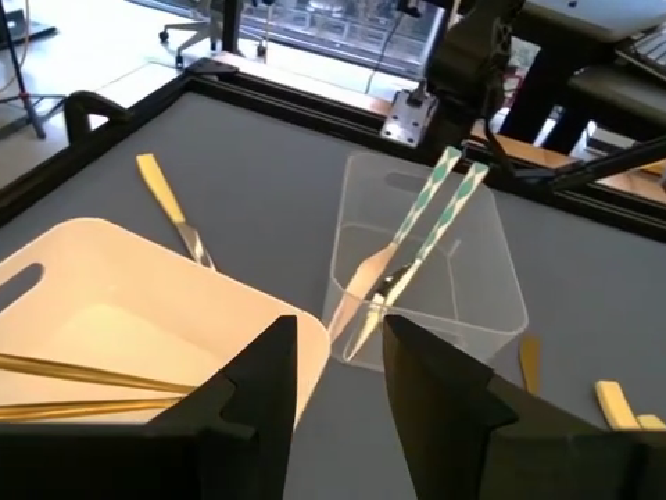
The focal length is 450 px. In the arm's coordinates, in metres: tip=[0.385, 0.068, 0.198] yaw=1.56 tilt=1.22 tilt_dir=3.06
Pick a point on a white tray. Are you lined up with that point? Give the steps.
White tray: pixel (128, 311)
Where the gripper would land if lowered straight down: below the picture
Error right in the picture ≈ -0.107 m
Error up in the picture ≈ 0.162 m
Picture right, in the arm's axes = (cos(yaw), sin(yaw)) = (cos(1.56), sin(1.56)) = (0.011, 1.000)
Picture up, in the arm's axes = (-sin(yaw), cos(yaw)) = (-1.000, 0.011)
Move = error right × picture right + error up × picture up = -0.107 × (0.011, 1.000) + 0.162 × (-1.000, 0.011) = (-0.163, -0.105) m
New position = tip + move = (0.385, 0.068) + (-0.163, -0.105) = (0.222, -0.037) m
Distance to move = √((-0.163)² + (-0.105)²) = 0.194 m
Lined up (within 0.02 m)? 0.194 ≥ 0.02, so no
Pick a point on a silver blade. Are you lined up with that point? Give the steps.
Silver blade: pixel (189, 234)
Where the gripper would land if lowered straight down: below the picture
Error right in the picture ≈ -0.079 m
Error up in the picture ≈ 0.259 m
Picture right, in the arm's axes = (cos(yaw), sin(yaw)) = (cos(1.56), sin(1.56)) = (0.011, 1.000)
Picture up, in the arm's axes = (-sin(yaw), cos(yaw)) = (-1.000, 0.011)
Move = error right × picture right + error up × picture up = -0.079 × (0.011, 1.000) + 0.259 × (-1.000, 0.011) = (-0.260, -0.076) m
New position = tip + move = (0.385, 0.068) + (-0.260, -0.076) = (0.125, -0.008) m
Distance to move = √((-0.260)² + (-0.076)²) = 0.271 m
Lined up (within 0.02 m)? 0.271 ≥ 0.02, so no
